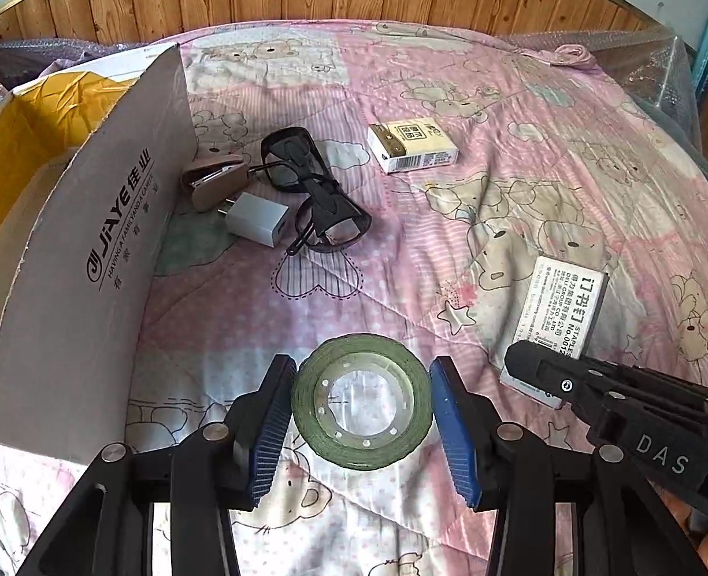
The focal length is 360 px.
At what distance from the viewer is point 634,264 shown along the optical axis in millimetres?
288

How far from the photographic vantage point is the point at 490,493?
0.062 meters

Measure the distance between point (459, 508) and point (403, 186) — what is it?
261 millimetres

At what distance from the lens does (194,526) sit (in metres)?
0.049

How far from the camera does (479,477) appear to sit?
0.065 meters

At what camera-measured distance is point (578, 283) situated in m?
0.141

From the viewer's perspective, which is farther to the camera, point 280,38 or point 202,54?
point 280,38

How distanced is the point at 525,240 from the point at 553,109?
0.319 metres

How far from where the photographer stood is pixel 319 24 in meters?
0.497

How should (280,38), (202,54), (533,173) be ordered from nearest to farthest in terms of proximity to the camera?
(533,173) → (202,54) → (280,38)

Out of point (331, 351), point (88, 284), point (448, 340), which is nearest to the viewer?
point (331, 351)

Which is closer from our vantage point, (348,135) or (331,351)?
(331,351)

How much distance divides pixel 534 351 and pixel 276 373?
0.377 feet

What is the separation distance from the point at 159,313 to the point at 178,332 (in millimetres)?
23

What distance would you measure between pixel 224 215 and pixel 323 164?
10.0 cm

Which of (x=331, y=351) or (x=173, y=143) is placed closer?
(x=331, y=351)

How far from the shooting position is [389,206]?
0.967 ft

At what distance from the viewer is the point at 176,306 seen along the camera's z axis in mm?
231

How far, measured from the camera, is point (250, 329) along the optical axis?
0.228 m

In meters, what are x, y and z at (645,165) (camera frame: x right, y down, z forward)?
(0.467, -0.190, 0.402)

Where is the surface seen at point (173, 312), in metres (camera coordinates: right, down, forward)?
(-0.128, 0.018, 0.229)

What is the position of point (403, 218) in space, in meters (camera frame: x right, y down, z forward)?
(0.040, -0.057, 0.285)

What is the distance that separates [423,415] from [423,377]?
14mm
